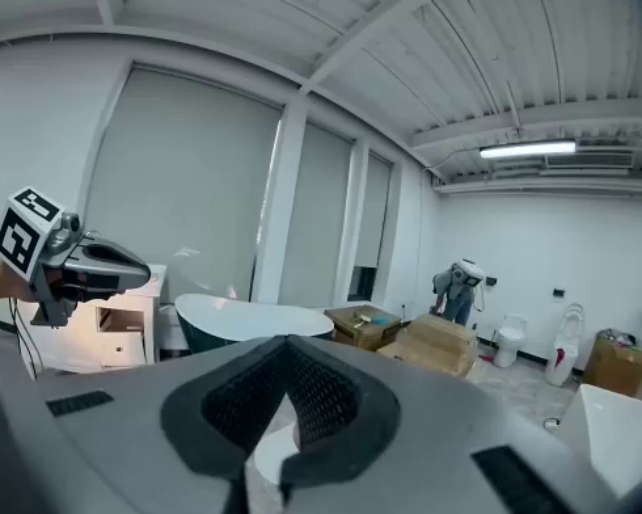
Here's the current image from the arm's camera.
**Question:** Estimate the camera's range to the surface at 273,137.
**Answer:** Maybe 161.2cm.

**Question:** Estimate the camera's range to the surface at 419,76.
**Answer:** Maybe 133.9cm.

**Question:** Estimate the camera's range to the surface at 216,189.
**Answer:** Maybe 144.2cm.

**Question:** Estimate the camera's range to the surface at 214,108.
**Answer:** Maybe 125.0cm.

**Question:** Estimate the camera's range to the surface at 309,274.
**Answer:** Maybe 211.5cm.

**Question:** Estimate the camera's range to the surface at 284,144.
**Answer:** Maybe 156.3cm.

